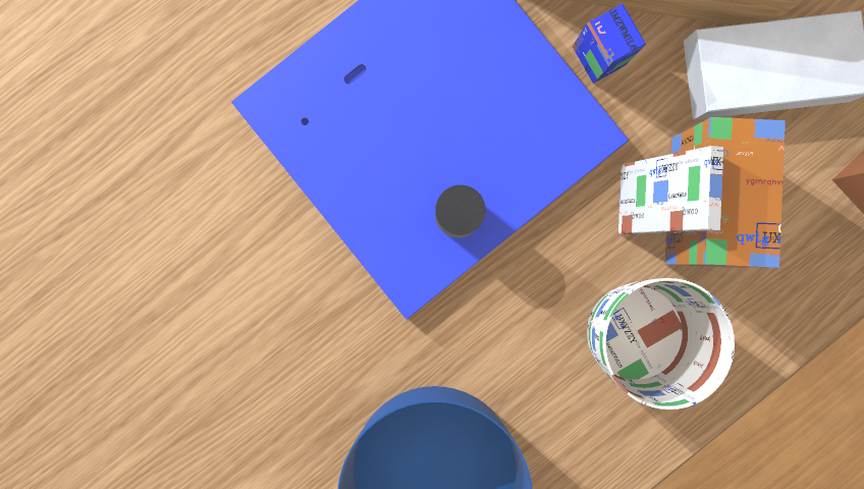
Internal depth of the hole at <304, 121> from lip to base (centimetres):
0.5 cm
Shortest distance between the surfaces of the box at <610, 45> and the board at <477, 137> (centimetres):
1.0 cm
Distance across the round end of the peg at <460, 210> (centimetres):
3.2 cm
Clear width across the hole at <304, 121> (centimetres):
0.5 cm
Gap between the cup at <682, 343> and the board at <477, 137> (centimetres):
7.3 cm
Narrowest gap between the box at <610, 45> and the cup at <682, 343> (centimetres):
14.0 cm
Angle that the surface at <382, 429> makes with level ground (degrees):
0°
